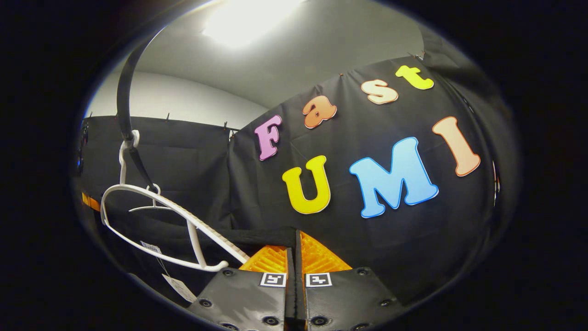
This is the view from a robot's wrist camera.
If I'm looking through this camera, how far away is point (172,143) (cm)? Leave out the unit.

99.3

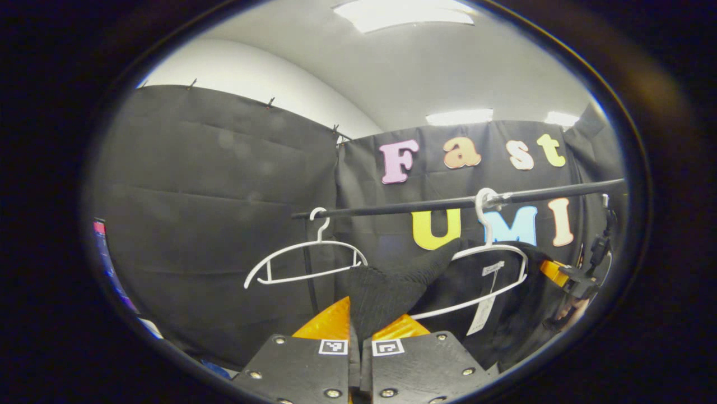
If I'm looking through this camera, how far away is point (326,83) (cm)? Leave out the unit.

177.2

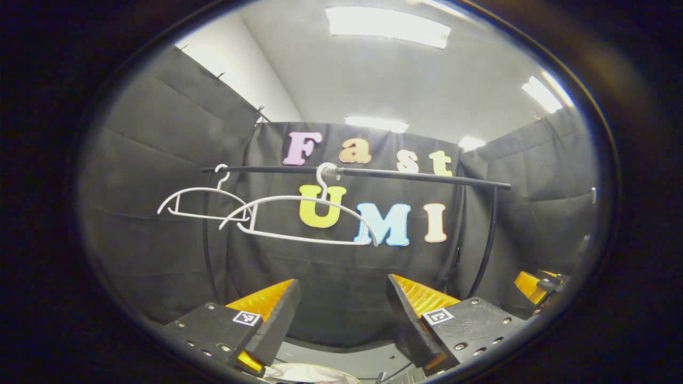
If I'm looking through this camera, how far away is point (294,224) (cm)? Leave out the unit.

106.8

